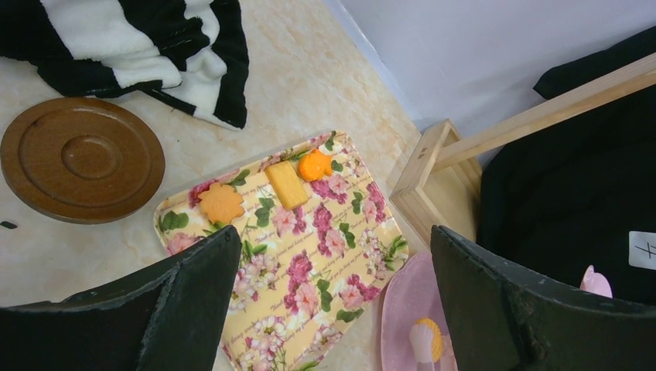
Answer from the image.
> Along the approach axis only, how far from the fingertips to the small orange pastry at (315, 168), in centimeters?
20.6 centimeters.
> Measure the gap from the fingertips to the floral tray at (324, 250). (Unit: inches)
10.4 inches.
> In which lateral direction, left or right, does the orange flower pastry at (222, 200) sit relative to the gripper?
Left.
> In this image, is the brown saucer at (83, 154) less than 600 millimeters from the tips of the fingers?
Yes.
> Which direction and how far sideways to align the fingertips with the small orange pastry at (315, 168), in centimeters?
Left 2.3 centimeters.
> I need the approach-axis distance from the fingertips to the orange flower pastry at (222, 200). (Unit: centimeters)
12.0 centimeters.
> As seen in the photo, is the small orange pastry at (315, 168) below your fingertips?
No.
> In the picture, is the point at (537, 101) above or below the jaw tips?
Above.
